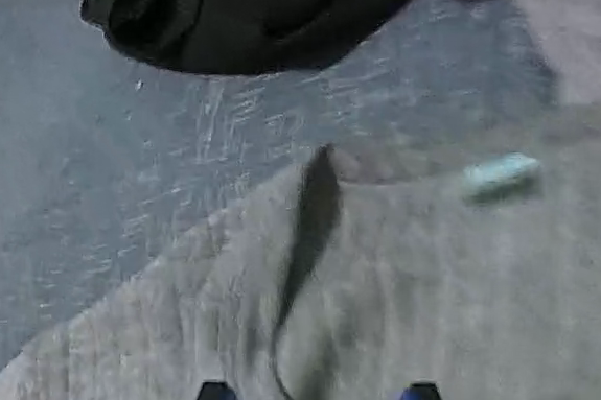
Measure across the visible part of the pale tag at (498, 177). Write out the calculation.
Real size ≈ 2.6 cm
Edges: (460, 189), (541, 165)
Size in pixels = √((541 − 460)² + (189 − 165)²) = 84 px
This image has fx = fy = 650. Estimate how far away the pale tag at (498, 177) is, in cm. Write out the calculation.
Distance from the camera = focal length × real size / size in pixels = 650 × 2.6 / 84 = 20.1 cm
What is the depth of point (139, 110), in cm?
34.6
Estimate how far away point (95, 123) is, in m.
0.373
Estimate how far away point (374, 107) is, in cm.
23.9
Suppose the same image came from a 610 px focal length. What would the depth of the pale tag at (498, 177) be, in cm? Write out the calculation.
Distance from the camera = focal length × real size / size in pixels = 610 × 2.6 / 84 = 18.9 cm
